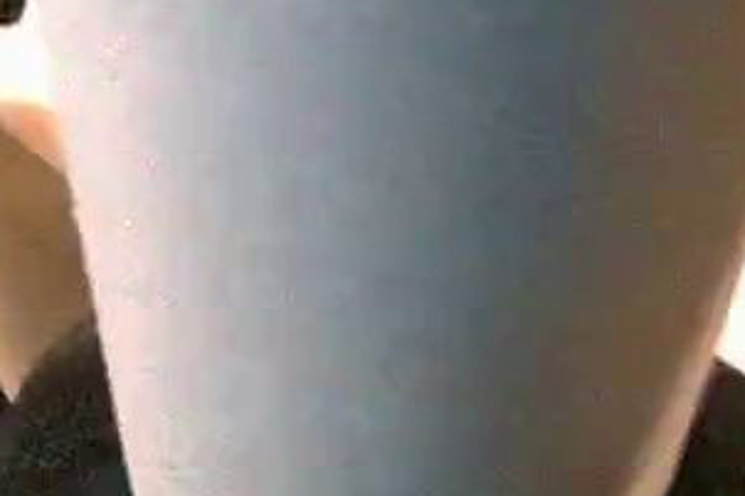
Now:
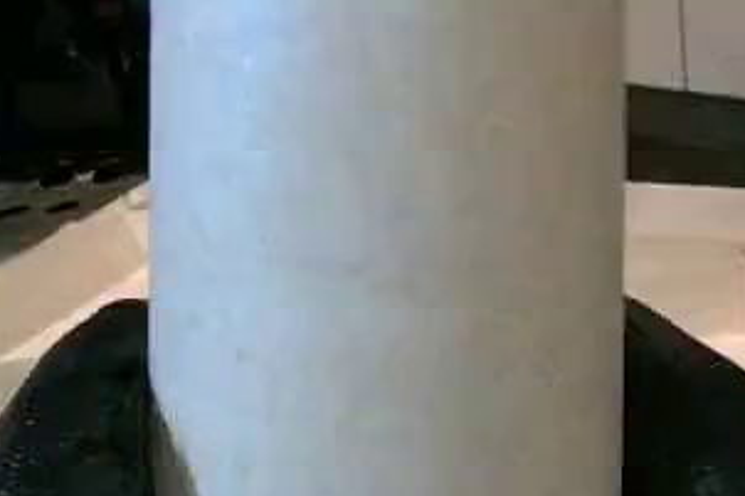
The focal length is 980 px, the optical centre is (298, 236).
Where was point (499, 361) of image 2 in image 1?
moved
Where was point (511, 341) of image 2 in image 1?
moved
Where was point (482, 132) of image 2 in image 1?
moved
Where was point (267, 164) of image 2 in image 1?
moved
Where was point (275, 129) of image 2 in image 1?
moved
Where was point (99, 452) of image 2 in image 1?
on the gripper
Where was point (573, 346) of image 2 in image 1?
moved
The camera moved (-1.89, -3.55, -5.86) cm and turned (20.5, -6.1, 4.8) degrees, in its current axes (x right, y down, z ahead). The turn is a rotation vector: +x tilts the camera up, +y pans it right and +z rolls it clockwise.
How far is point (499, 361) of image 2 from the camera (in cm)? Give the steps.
Same point in image 1: it moved, so can't triangulate
Depth by eye ≈ 6.9 cm
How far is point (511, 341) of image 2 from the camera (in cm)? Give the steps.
Same point in image 1: it moved, so can't triangulate
Depth by eye ≈ 6.9 cm
